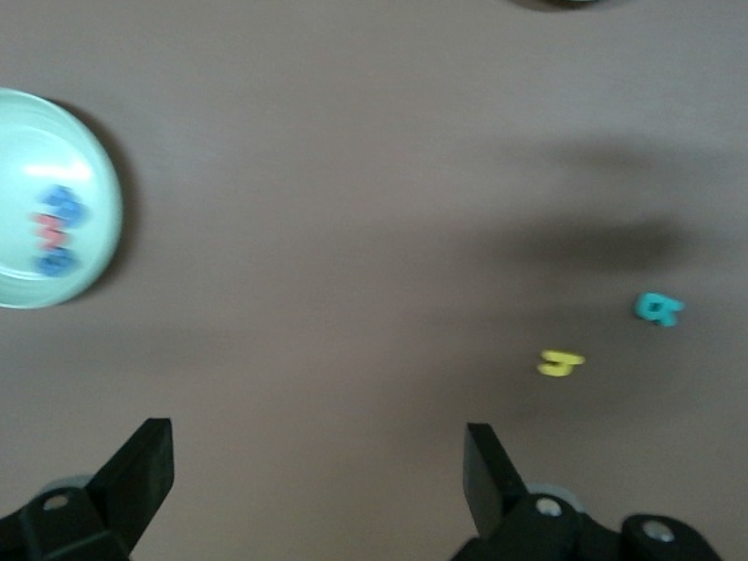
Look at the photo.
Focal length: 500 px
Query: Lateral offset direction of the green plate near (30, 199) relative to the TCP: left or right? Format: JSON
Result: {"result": "left"}
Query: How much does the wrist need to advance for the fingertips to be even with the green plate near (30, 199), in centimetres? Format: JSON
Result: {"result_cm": 31.3}
